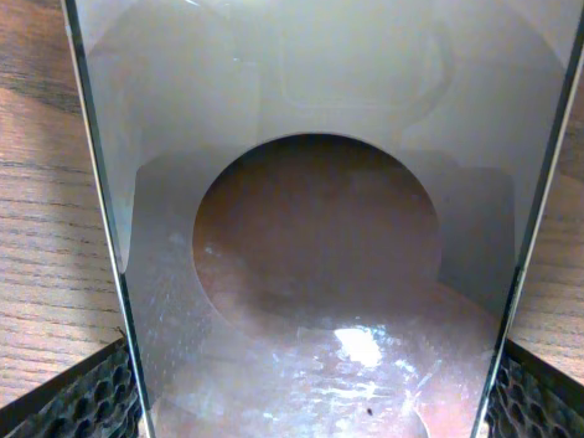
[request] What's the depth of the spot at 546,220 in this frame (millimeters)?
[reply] 80 millimeters.
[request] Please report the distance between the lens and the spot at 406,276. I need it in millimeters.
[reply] 83 millimeters.
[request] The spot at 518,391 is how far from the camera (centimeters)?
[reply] 8.4 centimeters.
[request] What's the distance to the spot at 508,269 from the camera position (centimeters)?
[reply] 8.3 centimeters.
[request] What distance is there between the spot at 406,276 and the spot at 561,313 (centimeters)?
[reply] 3.9 centimeters.
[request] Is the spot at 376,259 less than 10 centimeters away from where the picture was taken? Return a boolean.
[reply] True
